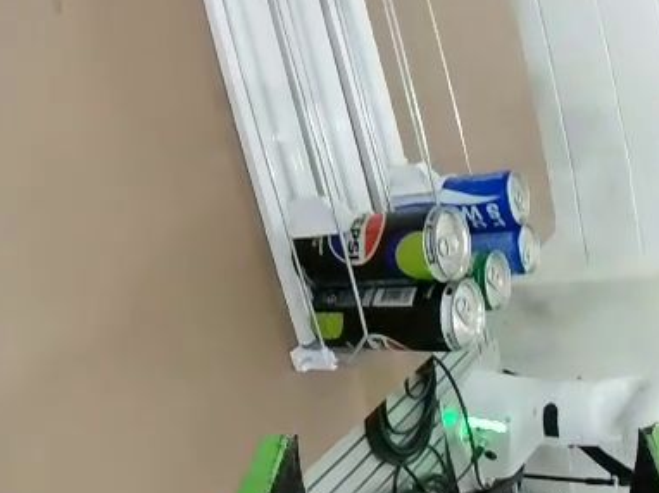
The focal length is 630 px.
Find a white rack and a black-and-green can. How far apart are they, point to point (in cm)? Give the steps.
White rack: pixel (309, 93), depth ≈ 53.5 cm
Black-and-green can: pixel (492, 276), depth ≈ 51.2 cm
Offset across the image ≈ 22.2 cm
Depth offset = 53.5 − 51.2 = 2.3 cm
Straight-line distance = √(offset across the image² + depth offset²) = √(22.2² + 2.3²) = 22.3 cm
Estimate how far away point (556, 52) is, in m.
1.90
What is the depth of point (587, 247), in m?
2.03
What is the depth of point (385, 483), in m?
0.86
